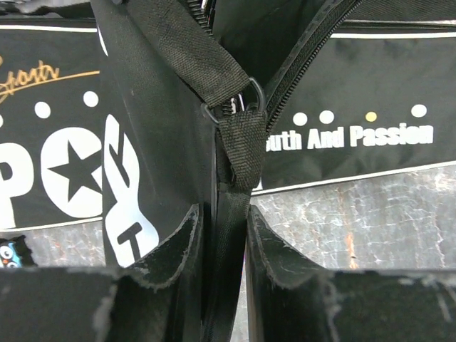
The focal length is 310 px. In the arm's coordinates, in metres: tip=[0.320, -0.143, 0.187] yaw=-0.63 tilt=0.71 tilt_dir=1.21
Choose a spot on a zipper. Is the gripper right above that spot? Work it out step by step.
Zipper: at (279, 95)
Spot straight below the gripper: (226, 210)
Error right in the image ≈ 0.024 m
Error up in the image ≈ 0.053 m
Image right, in the arm's axes = (cos(yaw), sin(yaw)) = (cos(-0.63), sin(-0.63)) = (0.808, -0.589)
Image up, in the arm's axes = (-sin(yaw), cos(yaw)) = (0.589, 0.808)
Move = error right × image right + error up × image up = 0.024 × (0.808, -0.589) + 0.053 × (0.589, 0.808) = (0.051, 0.029) m
Target = tip + move = (0.320, -0.143) + (0.051, 0.029) = (0.371, -0.114) m
Distance to move = √(0.051² + 0.029²) = 0.059 m
Lined up (within 0.02 m)? 0.059 ≥ 0.02, so no
